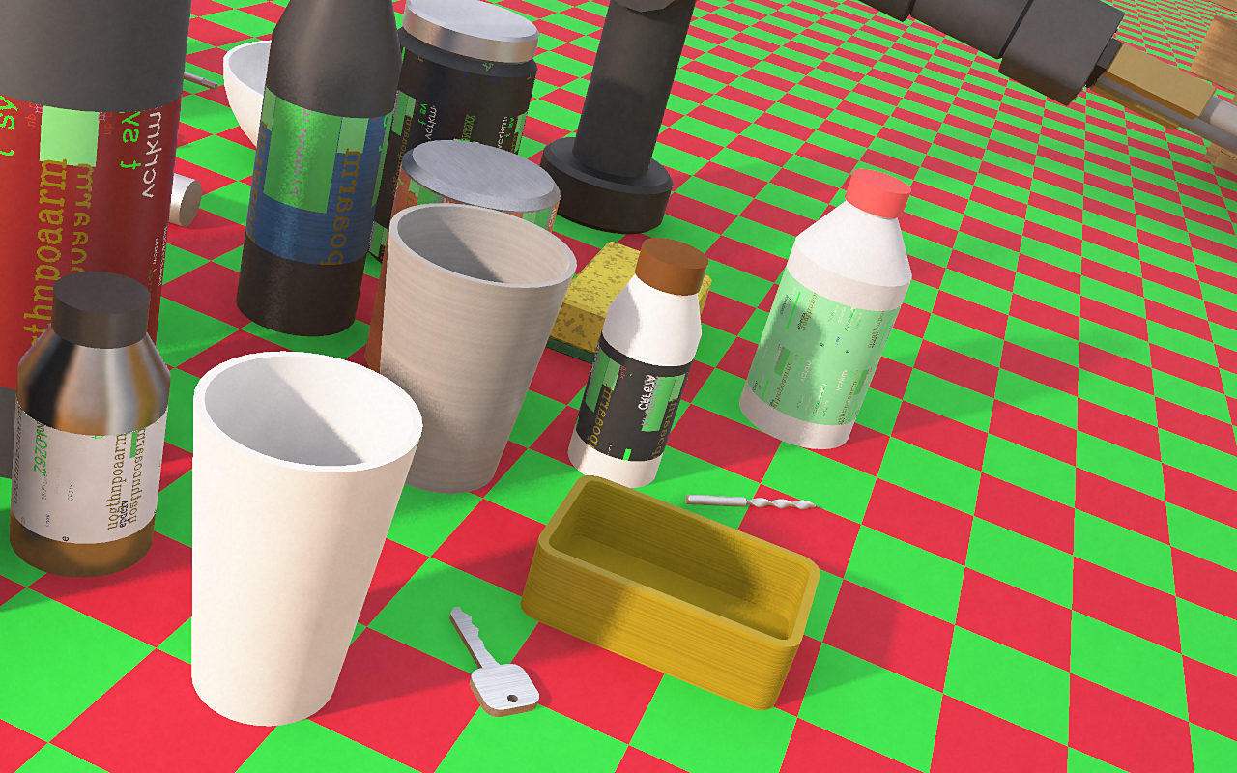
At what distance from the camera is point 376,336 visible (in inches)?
24.41

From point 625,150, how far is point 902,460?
0.29 metres

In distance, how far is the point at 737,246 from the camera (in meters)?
0.92

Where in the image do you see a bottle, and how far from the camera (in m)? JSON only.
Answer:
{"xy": [831, 317], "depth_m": 0.649}

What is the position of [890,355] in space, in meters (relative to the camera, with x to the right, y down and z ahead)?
(0.170, -0.020, 0.819)

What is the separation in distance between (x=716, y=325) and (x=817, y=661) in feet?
0.99

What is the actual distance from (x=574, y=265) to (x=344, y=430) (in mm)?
148

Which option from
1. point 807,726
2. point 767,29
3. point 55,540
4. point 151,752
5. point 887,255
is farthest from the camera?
point 767,29

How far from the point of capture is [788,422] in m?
0.68

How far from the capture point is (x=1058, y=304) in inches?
38.81

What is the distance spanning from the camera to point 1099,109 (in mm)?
1701

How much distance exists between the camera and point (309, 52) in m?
0.58

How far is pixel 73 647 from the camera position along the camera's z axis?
16.95 inches

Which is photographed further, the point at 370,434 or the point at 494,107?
the point at 494,107

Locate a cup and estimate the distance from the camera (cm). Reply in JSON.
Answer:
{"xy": [468, 330], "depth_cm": 51.4}

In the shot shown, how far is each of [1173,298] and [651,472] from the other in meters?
0.65

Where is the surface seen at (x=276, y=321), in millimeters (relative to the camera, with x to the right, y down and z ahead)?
(-168, -32, 643)

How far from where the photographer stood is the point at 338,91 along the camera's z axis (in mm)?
590

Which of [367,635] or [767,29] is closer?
[367,635]
